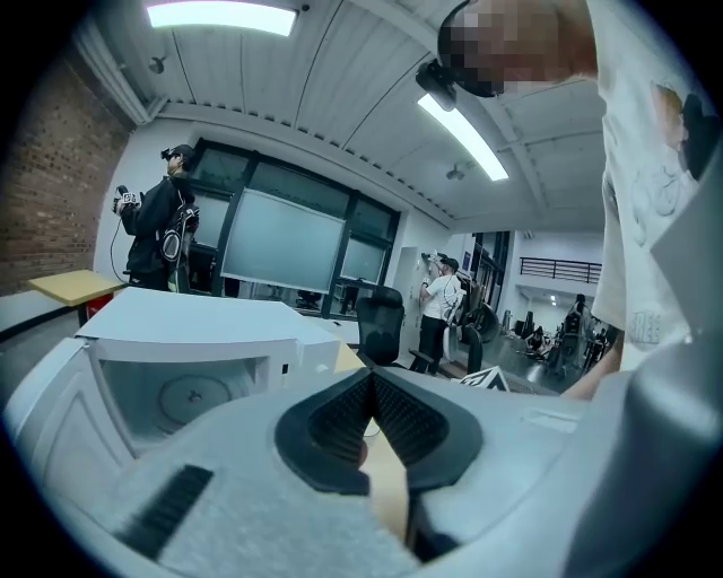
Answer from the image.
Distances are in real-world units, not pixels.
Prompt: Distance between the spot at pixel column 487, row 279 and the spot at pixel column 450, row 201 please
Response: 316.7 cm

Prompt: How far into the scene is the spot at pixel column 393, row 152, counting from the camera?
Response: 186.6 cm

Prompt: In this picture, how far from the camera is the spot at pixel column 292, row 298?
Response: 248.0 cm

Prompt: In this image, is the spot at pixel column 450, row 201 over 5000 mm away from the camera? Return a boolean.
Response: false

